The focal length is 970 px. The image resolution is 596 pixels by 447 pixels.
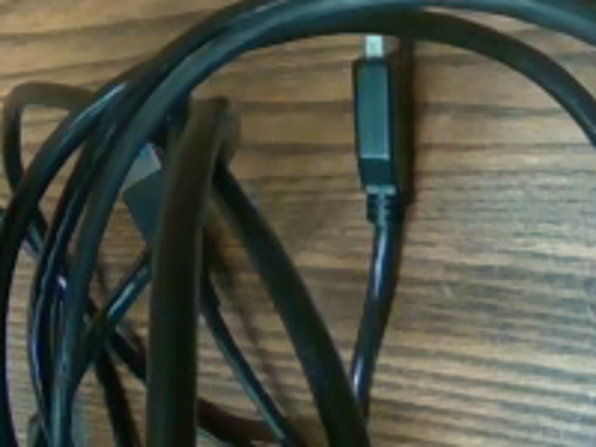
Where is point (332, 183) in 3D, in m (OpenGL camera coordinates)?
(0.007, 0.009, -0.224)

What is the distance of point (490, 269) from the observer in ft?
0.675

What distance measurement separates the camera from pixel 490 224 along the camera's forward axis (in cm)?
20.4

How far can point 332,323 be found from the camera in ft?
0.753

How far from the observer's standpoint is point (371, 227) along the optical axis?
0.220 meters

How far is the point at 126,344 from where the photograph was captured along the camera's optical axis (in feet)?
0.861

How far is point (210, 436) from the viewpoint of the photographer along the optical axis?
25.2 cm

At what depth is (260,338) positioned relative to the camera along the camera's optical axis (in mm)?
242

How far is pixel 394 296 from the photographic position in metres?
0.219

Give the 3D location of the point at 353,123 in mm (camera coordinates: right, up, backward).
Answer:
(12, 22, -218)

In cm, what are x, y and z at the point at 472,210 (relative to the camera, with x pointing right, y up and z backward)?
(3.6, 0.3, -20.6)

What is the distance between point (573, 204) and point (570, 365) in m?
0.032

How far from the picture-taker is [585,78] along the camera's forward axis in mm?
189
